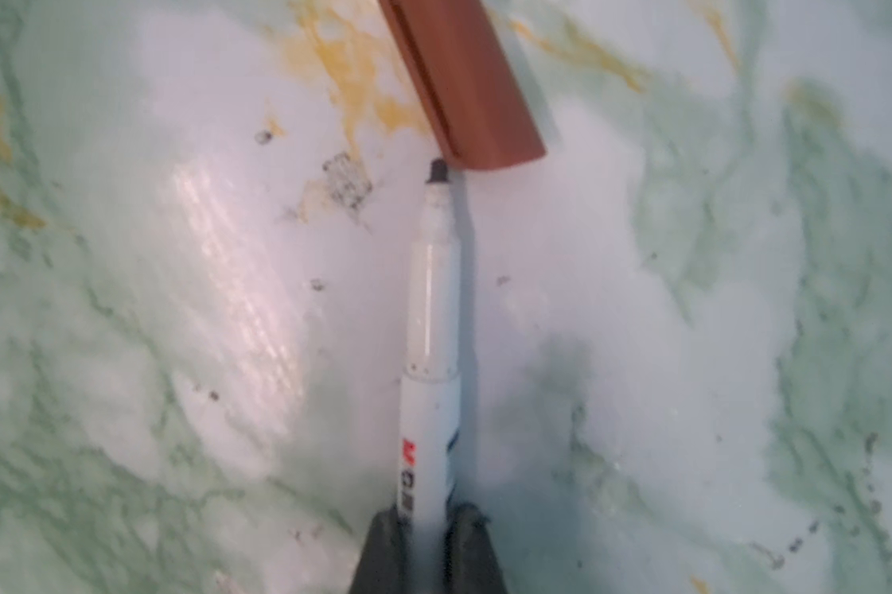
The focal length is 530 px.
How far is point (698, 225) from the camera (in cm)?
8.8
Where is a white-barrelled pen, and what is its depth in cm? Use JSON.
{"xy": [430, 350], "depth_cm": 8.8}
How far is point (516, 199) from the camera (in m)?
0.09
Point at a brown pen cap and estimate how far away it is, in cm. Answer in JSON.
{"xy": [453, 28], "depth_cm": 7.8}
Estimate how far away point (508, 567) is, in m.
0.10
